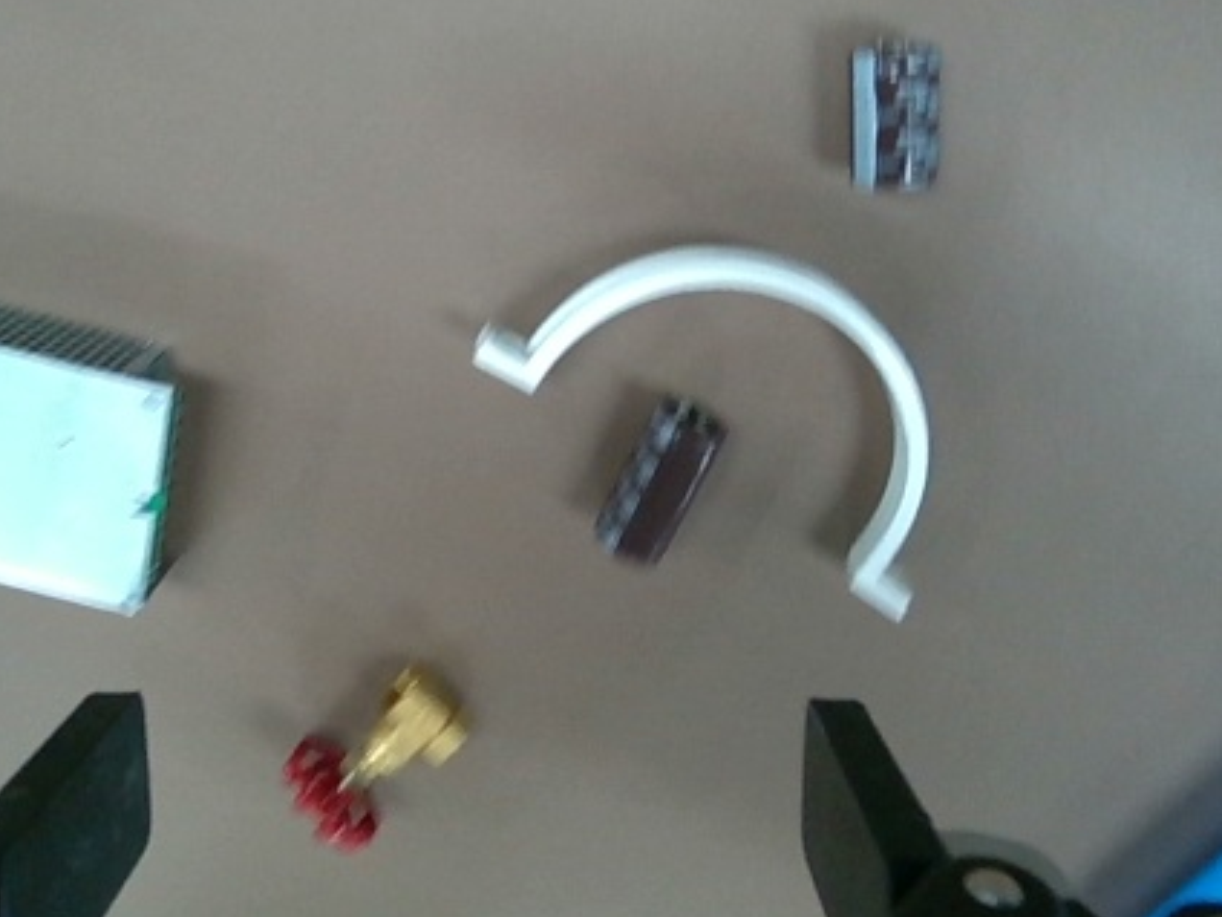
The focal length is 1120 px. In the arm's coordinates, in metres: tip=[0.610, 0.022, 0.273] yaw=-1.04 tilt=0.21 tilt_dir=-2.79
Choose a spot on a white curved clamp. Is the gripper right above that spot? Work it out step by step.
White curved clamp: pixel (514, 359)
Spot straight below the gripper: (543, 290)
Offset right in the picture: about -0.010 m
Offset up in the picture: about -0.019 m
Picture right, in the arm's axes = (cos(yaw), sin(yaw)) = (cos(-1.04), sin(-1.04)) = (0.506, -0.862)
Picture up, in the arm's axes = (-sin(yaw), cos(yaw)) = (0.862, 0.506)
Move = offset right * picture right + offset up * picture up = -0.010 * (0.506, -0.862) + (-0.019) * (0.862, 0.506) = (-0.021, -0.001) m
Target = tip + move = (0.610, 0.022) + (-0.021, -0.001) = (0.589, 0.021) m
Length of the move = sqrt((-0.021)^2 + (-0.001)^2) = 0.021 m
Lined up (within 0.02 m)? 0.021 >= 0.02, so no
